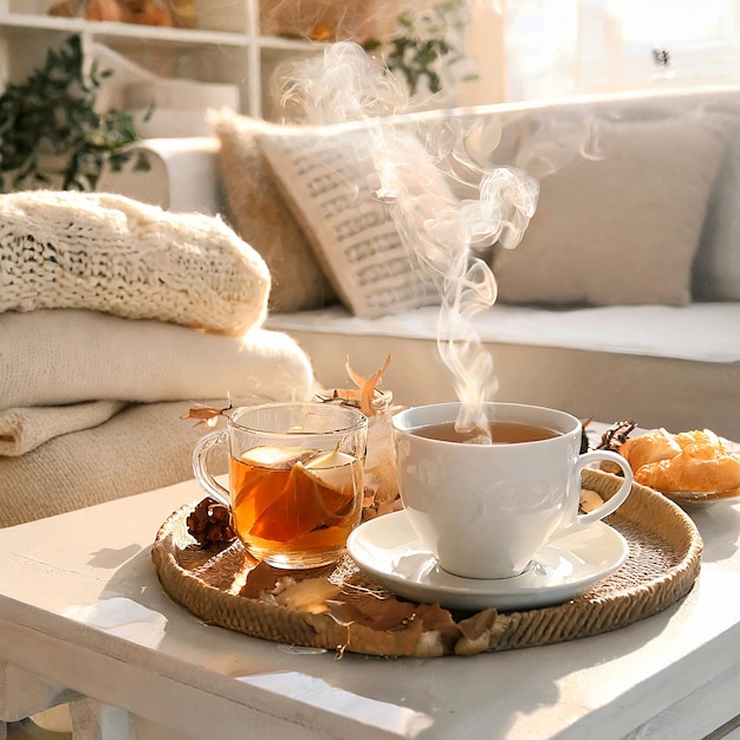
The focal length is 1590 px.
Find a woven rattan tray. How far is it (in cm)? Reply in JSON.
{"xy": [427, 627], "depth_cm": 86.3}
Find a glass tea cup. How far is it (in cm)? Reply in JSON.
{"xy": [290, 479], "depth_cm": 96.1}
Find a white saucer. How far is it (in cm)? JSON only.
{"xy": [450, 591], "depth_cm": 89.2}
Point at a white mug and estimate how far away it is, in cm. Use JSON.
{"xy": [494, 487], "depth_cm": 90.0}
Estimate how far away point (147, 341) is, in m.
1.425
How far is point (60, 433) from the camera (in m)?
1.351
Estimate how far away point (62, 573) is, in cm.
99.2
